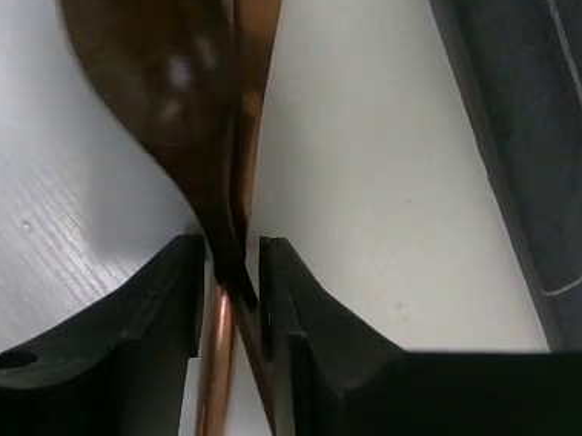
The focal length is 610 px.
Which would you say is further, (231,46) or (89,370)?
(231,46)

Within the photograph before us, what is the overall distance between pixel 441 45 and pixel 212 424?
117 mm

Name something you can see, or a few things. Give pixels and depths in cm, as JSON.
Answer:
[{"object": "spoon", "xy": [151, 25], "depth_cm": 11.5}]

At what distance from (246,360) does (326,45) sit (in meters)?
0.09

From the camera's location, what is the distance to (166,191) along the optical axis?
0.465 ft

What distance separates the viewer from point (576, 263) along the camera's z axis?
0.17 meters

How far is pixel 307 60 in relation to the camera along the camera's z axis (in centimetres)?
13.4

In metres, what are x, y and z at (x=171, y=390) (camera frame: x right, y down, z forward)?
(-0.023, 0.033, 0.117)

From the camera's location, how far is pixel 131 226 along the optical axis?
0.14 m

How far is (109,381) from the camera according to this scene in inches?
2.83

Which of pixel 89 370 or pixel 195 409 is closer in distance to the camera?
pixel 89 370

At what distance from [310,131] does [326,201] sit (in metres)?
0.02

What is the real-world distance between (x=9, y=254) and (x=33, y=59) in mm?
48

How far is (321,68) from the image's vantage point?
0.446ft

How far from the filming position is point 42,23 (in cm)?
11.9

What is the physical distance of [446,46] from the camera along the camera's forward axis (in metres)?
0.14

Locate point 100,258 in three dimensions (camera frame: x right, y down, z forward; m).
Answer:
(-0.047, 0.010, 0.146)

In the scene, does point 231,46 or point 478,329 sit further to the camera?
point 478,329
